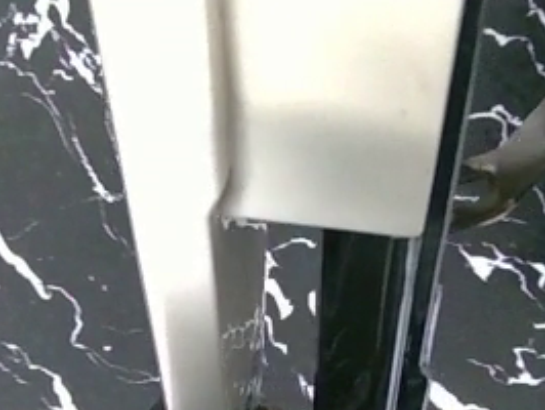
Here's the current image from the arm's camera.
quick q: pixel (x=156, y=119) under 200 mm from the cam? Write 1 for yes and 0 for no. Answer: 1
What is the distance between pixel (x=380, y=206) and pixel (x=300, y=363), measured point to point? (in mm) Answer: approximately 154 mm
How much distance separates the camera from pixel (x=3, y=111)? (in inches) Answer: approximately 11.9 in
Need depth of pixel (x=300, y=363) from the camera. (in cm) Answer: approximately 22.6 cm
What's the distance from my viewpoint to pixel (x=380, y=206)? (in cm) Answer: approximately 8.0 cm
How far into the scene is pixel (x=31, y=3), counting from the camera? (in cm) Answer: approximately 28.1 cm
